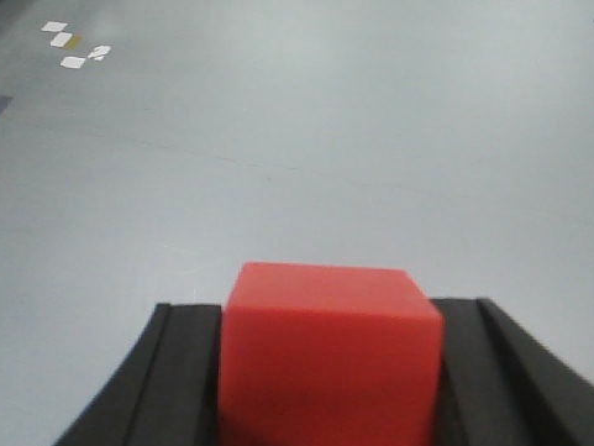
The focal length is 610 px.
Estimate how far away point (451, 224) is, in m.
1.255
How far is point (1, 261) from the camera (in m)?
1.216
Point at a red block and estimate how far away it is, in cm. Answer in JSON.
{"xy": [331, 349], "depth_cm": 9.6}
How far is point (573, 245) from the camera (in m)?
1.321
